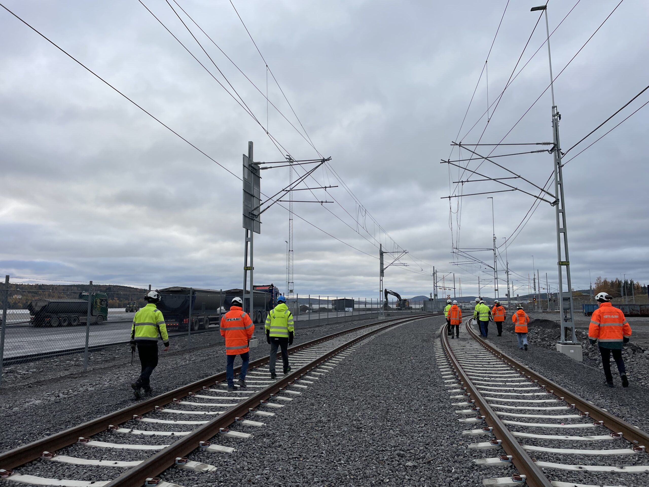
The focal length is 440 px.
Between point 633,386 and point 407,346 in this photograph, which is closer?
point 633,386

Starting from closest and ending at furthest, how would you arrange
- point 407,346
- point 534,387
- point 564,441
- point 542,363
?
point 564,441 < point 534,387 < point 542,363 < point 407,346

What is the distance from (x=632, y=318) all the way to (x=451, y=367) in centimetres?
4584

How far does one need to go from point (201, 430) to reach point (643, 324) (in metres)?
42.4

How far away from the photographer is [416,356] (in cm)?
1456

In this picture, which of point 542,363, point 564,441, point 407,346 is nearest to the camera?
point 564,441

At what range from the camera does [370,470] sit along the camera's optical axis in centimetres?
479

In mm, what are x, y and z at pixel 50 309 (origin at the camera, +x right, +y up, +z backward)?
(-8319, -1998, -13336)

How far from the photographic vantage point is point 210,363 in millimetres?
13062

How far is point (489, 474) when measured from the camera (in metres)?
4.58

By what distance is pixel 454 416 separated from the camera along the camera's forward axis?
6.93 m

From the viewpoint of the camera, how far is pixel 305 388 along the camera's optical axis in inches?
358

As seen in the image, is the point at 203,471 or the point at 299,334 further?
the point at 299,334

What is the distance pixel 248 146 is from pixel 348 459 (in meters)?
15.5

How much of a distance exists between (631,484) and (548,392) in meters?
4.67

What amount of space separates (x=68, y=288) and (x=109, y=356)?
330cm

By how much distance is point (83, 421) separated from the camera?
21.6 ft

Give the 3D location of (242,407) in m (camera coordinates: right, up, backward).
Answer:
(-1.29, -2.57, -6.89)

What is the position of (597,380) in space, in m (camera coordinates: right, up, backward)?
(6.44, -3.23, -10.34)

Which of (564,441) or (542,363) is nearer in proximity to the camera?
(564,441)

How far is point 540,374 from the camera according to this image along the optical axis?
432 inches

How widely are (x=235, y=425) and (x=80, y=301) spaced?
40.6ft

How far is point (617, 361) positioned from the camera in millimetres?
9344
